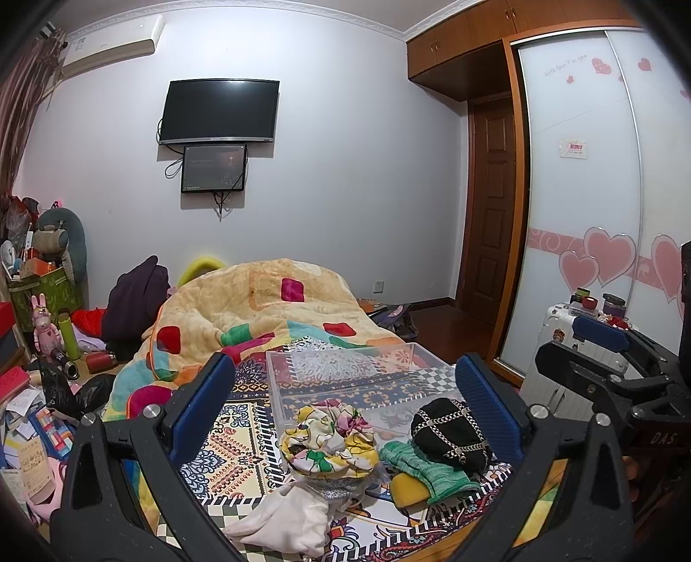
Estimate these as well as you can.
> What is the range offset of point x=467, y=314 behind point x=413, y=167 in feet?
1.0 ft.
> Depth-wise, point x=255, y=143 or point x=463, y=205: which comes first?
Point x=255, y=143.
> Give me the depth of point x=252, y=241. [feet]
5.2 ft.
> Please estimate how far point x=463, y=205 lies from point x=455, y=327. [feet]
3.6 ft.
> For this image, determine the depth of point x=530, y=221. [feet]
3.6 ft.
